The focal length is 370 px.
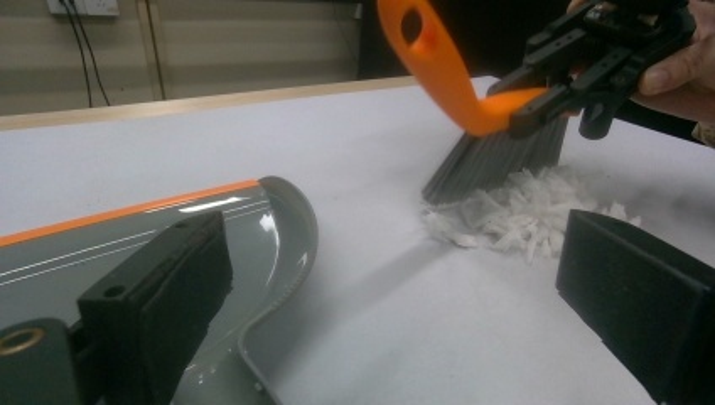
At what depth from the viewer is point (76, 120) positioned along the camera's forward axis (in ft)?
1.238

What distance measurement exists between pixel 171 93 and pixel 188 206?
4.326 ft

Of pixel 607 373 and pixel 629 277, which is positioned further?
pixel 607 373

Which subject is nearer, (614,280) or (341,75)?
(614,280)

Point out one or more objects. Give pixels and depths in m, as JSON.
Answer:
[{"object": "dark bristles", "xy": [496, 159], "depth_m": 0.269}, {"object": "scraps", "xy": [521, 216], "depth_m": 0.279}]

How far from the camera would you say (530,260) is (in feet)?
0.789

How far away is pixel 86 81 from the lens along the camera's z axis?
1.146 meters

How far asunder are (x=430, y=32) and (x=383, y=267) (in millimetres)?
131

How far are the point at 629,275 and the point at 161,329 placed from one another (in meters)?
0.088

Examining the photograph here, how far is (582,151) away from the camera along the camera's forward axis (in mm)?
419

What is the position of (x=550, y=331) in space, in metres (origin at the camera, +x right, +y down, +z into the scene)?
(0.102, 0.068, 0.193)

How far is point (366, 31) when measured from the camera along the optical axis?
156.0 cm

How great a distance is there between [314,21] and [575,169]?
145.9 centimetres

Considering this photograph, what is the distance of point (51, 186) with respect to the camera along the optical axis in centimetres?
24.8

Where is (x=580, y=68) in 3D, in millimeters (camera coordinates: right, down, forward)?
(160, -96, 260)

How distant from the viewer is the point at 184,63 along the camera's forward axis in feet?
4.359

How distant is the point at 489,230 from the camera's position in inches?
10.41

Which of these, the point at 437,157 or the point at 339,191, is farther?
the point at 437,157
